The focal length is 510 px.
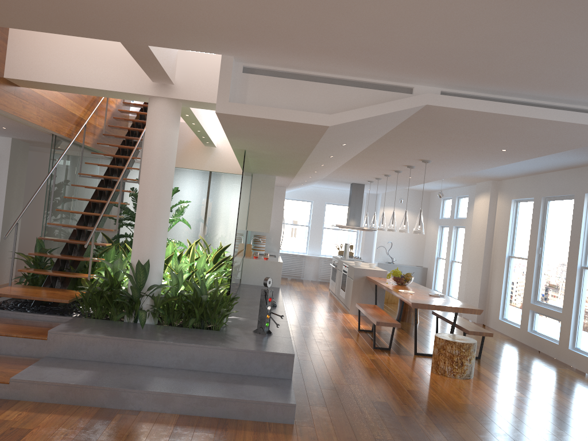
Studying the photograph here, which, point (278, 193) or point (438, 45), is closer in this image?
point (438, 45)

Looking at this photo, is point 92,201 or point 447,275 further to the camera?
point 447,275

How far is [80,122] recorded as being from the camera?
688 cm

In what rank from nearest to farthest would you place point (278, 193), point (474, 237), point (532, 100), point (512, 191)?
1. point (532, 100)
2. point (512, 191)
3. point (474, 237)
4. point (278, 193)

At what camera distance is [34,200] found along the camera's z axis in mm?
9271

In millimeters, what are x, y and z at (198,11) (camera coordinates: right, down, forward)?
(-579, -1265, 3086)

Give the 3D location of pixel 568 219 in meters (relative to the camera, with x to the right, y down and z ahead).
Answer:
(3.98, -0.01, 7.37)

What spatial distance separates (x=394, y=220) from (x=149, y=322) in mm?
4561

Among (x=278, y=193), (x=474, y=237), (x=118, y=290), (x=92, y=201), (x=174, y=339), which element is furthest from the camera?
(x=278, y=193)

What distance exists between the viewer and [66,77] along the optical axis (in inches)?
193

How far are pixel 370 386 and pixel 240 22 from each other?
3516 millimetres

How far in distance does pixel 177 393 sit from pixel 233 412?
0.44 meters

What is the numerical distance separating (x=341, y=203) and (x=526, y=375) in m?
8.34

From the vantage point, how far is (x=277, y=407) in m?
3.80

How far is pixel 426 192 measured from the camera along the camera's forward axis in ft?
44.3

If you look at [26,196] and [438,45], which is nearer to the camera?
[438,45]

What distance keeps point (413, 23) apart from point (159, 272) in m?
3.37

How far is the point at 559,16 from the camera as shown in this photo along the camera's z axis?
103 inches

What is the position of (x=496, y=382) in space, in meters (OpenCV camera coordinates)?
(2.23, 1.78, 5.59)

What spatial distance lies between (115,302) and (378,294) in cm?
525

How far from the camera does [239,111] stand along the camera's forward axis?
3872 millimetres

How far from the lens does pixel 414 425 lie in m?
4.05

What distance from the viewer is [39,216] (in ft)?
30.4
